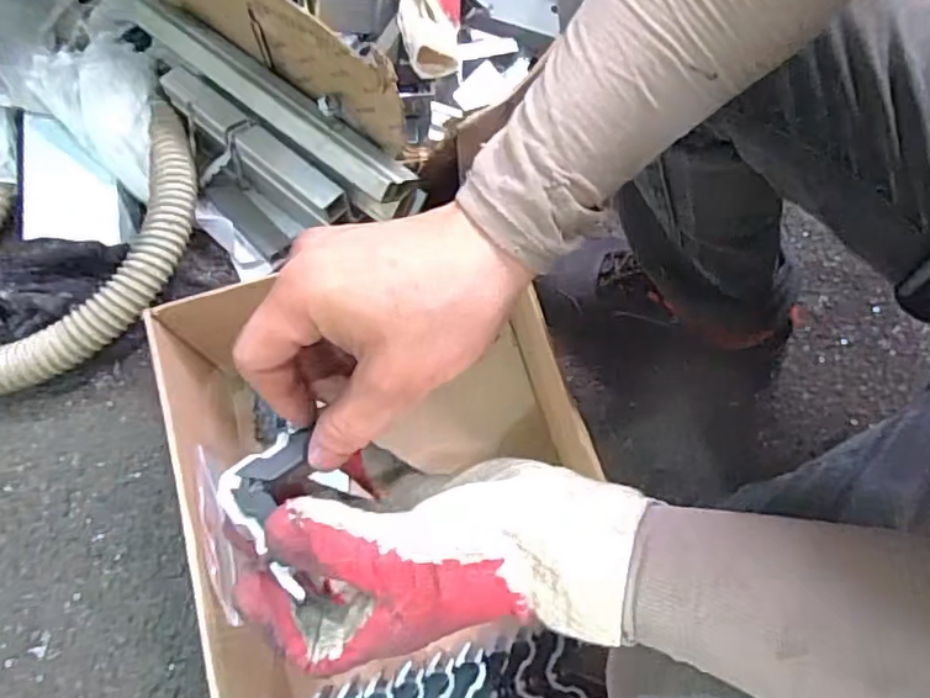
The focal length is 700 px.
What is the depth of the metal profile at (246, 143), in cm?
74.1
